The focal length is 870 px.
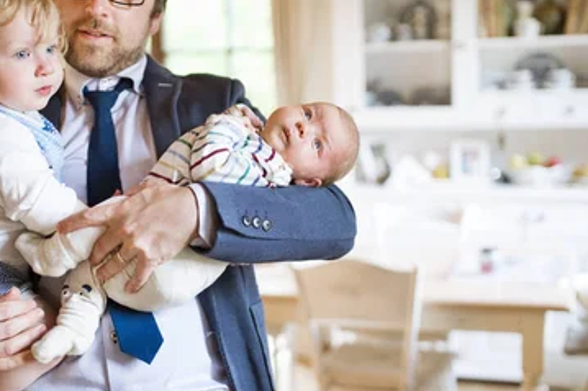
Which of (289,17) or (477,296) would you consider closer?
(477,296)

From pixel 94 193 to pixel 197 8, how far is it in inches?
154

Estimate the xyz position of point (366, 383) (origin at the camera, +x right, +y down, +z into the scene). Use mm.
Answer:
(235, 615, 2828)

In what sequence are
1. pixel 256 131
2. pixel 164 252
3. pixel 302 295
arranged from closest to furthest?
pixel 164 252
pixel 256 131
pixel 302 295

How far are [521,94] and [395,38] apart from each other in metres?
0.70

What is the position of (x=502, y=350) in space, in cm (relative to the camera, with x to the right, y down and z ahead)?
(102, 76, 428)

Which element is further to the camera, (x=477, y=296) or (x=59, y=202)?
(x=477, y=296)

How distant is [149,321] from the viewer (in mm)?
1263

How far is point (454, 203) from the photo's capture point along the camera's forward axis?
14.3 feet

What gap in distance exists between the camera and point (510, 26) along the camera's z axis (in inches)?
171

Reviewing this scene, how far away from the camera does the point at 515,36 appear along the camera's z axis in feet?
14.1

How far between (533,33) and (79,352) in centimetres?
354

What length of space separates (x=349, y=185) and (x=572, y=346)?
165 centimetres

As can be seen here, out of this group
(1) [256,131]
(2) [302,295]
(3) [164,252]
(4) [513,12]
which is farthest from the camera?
(4) [513,12]

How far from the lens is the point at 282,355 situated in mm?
4498

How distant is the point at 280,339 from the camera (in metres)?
4.13

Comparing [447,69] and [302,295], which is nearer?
[302,295]

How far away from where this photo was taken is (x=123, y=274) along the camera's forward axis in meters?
1.20

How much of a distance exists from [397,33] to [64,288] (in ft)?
11.5

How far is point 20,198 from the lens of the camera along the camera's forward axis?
1199 mm

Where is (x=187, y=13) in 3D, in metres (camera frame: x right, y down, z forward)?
(-0.63, -1.07, 5.10)

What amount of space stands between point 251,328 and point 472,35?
3.30 metres

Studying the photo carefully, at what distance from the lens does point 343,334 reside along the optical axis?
441cm
